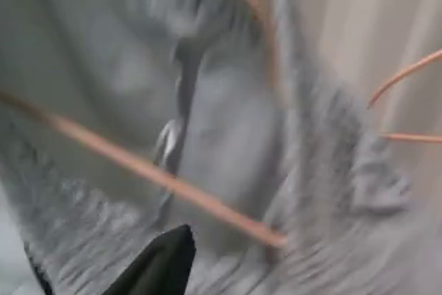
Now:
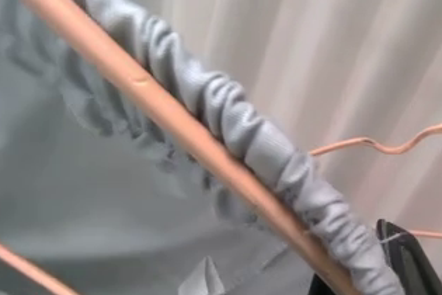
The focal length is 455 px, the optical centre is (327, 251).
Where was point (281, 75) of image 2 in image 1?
[351, 5]
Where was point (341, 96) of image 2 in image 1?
[418, 16]
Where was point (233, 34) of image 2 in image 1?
out of view
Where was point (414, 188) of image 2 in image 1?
out of view
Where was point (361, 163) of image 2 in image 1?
out of view
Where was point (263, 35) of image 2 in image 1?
out of view
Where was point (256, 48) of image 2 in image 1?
out of view
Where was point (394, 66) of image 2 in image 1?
out of view
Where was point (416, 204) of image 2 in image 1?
out of view
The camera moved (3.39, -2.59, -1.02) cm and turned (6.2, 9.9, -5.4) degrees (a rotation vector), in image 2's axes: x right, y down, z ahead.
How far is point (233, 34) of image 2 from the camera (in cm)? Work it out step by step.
Match in image 1: out of view, so can't triangulate
Depth by eye ≈ 119.5 cm
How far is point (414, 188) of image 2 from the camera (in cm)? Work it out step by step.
Match in image 1: out of view, so can't triangulate
Depth by eye ≈ 112.1 cm
